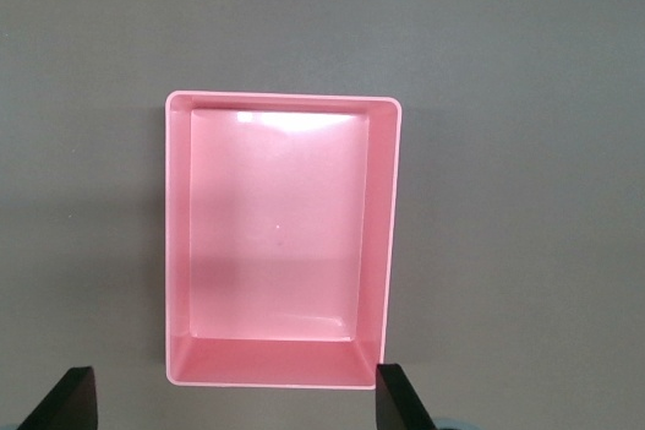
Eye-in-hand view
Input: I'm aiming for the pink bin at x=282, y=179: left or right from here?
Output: Right.
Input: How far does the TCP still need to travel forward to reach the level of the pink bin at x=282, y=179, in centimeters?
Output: ~43.5 cm.
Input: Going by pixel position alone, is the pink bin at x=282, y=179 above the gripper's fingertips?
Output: Yes.
